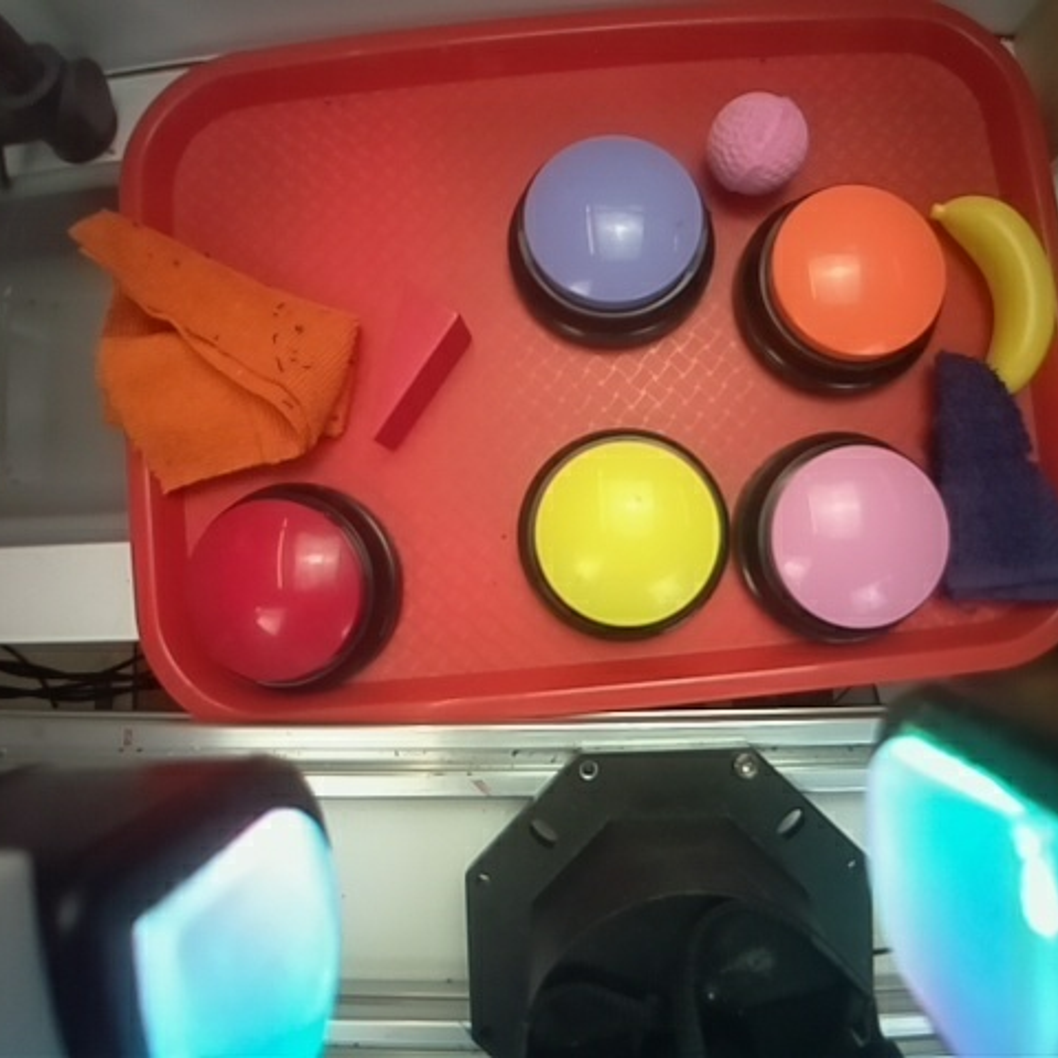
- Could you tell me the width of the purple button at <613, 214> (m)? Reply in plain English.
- The real width of the purple button at <613, 214> is roughly 0.070 m.
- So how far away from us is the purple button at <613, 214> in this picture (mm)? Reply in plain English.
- The purple button at <613, 214> has a depth from the camera of 277 mm.
